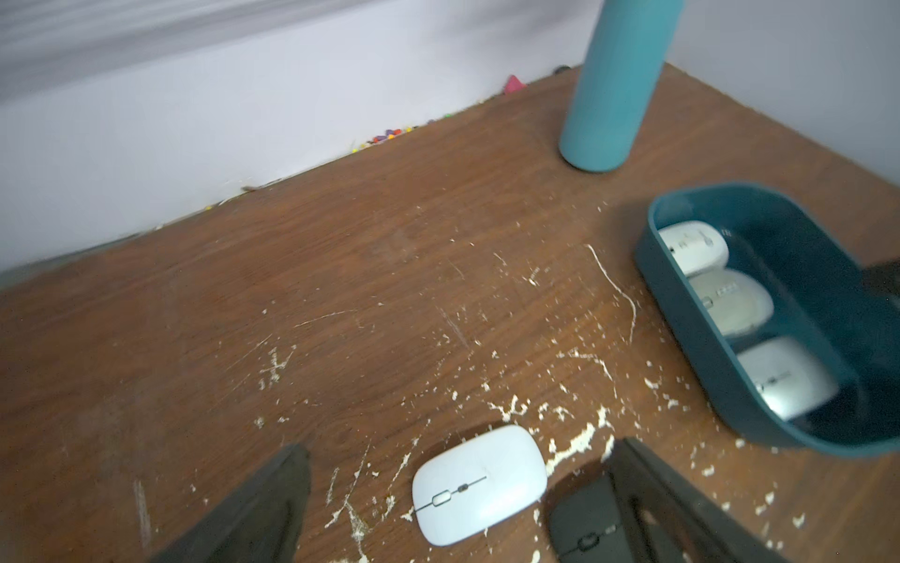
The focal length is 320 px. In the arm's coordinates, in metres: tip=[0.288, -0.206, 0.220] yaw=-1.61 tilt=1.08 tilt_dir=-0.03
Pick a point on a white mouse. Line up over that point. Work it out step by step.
White mouse: pixel (473, 485)
Spot straight below the gripper: (458, 492)
Error right in the picture ≈ 0.012 m
Error up in the picture ≈ 0.003 m
Picture right, in the arm's axes = (cos(yaw), sin(yaw)) = (cos(-1.61), sin(-1.61)) = (-0.039, -0.999)
Picture up, in the arm's axes = (-sin(yaw), cos(yaw)) = (0.999, -0.039)
Move = error right * picture right + error up * picture up = 0.012 * (-0.039, -0.999) + 0.003 * (0.999, -0.039) = (0.003, -0.012) m
Goal = tip + move = (0.288, -0.206) + (0.003, -0.012) = (0.291, -0.218) m
Distance to move = sqrt(0.003^2 + (-0.012)^2) = 0.012 m
Already lined up (within 0.02 m)? 0.012 < 0.02, so yes
